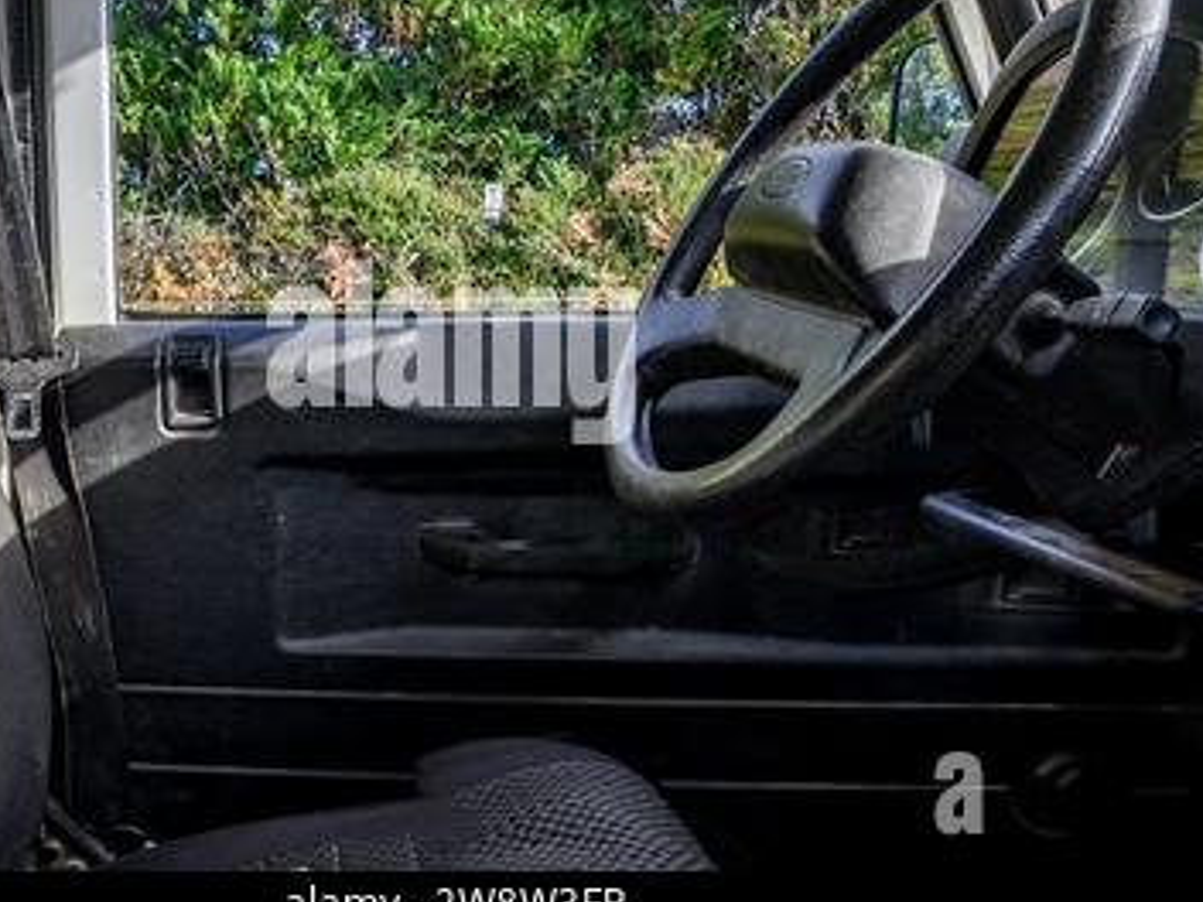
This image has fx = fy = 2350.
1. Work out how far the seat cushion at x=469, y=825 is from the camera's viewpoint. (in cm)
approx. 148.5 centimetres
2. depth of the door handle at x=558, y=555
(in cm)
approx. 193.8 centimetres
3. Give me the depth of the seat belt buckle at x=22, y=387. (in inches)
approx. 73.7 inches
